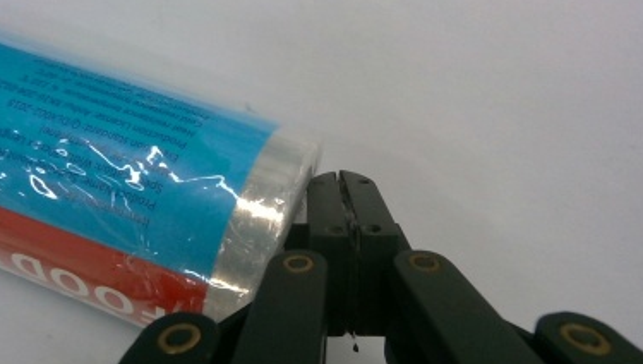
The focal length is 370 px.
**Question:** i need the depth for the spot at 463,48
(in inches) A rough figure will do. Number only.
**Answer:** 6

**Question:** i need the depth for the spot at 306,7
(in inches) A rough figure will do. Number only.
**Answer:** 6

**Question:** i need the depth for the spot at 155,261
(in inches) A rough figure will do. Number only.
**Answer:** 3

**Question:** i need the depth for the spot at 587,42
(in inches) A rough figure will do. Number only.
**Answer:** 6

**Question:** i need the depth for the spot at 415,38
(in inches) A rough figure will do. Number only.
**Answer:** 6

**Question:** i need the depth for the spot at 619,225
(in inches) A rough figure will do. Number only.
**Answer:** 5

